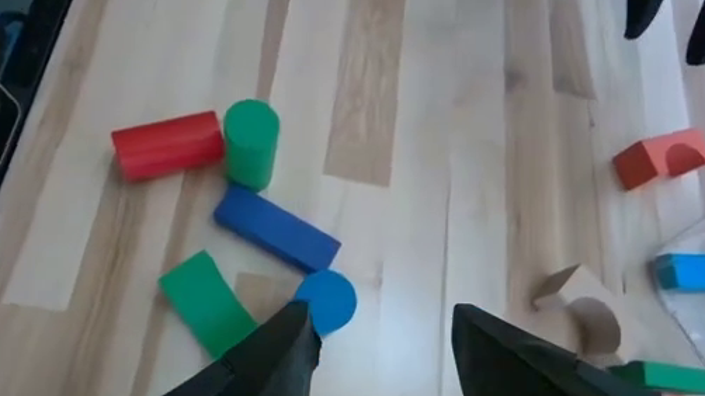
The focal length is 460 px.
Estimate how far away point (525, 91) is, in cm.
36.4
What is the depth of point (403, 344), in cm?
28.2
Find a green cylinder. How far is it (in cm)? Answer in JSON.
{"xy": [249, 120], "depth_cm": 24.1}
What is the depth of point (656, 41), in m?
0.415
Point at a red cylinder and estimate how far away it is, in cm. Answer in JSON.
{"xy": [169, 146], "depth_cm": 26.1}
